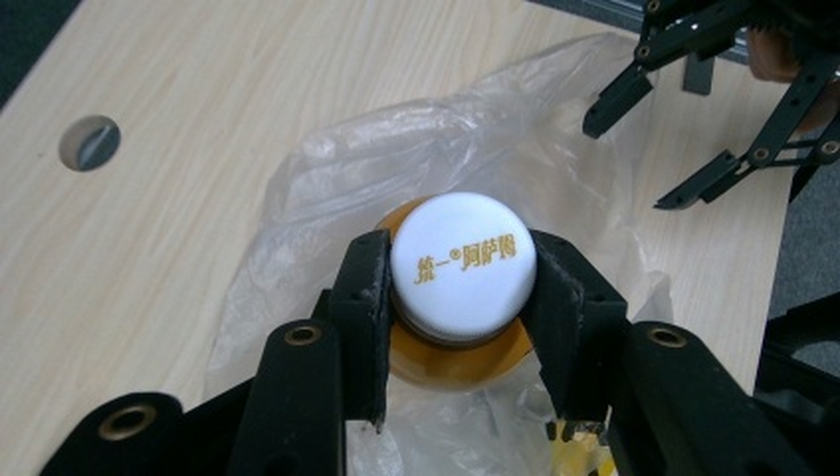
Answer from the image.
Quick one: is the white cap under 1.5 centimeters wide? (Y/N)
N.
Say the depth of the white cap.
8.9 centimeters from the camera.
